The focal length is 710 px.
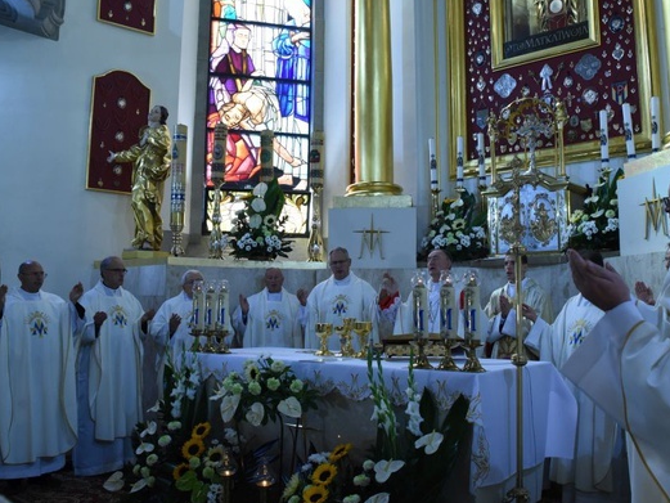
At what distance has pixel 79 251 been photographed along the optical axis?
9.28 metres

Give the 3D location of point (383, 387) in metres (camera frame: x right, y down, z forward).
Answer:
(0.26, 0.71, 3.74)

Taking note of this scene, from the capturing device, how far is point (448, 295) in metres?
3.99

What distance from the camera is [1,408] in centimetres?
581

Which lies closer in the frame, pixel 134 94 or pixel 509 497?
pixel 509 497

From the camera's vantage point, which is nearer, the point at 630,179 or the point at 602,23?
the point at 630,179

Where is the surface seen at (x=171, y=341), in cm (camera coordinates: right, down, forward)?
(-150, 82, 666)

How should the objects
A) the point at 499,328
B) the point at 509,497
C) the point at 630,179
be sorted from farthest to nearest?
the point at 630,179 > the point at 499,328 > the point at 509,497

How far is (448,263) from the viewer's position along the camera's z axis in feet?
20.3

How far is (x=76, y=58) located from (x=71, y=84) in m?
0.38

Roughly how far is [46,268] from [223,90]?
167 inches

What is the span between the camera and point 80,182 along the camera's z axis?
370 inches

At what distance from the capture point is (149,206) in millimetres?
8882

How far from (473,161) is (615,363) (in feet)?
26.9

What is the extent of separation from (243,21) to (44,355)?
7.48m

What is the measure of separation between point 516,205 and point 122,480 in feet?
10.6

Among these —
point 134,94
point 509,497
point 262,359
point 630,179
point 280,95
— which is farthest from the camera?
point 280,95

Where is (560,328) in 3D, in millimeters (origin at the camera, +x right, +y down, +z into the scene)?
(1727, 591, 5458)

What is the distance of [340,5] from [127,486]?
9.17 metres

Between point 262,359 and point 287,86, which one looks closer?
point 262,359

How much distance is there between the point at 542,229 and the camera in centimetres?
778

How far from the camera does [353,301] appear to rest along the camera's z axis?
6.77 meters

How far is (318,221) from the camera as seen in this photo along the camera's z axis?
9.37m
